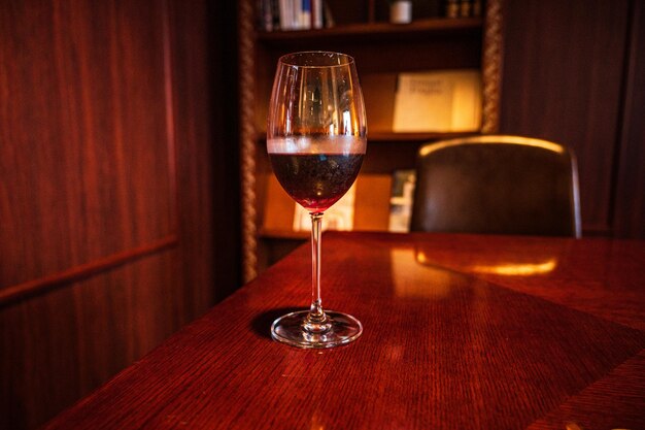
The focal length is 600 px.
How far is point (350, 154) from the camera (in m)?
0.609
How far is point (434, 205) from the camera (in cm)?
118.6
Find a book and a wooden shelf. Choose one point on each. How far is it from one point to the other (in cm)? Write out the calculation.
Book: at (438, 101), depth ≈ 183.6 cm
Wooden shelf: at (374, 30), depth ≈ 171.0 cm
Difference in the image plane ≈ 27.5 cm
Depth difference = 183.6 − 171.0 = 12.6 cm
Total distance = √(difference in the image plane² + depth difference²) = √(27.5² + 12.6²) = 30.2 cm
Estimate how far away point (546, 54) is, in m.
1.774
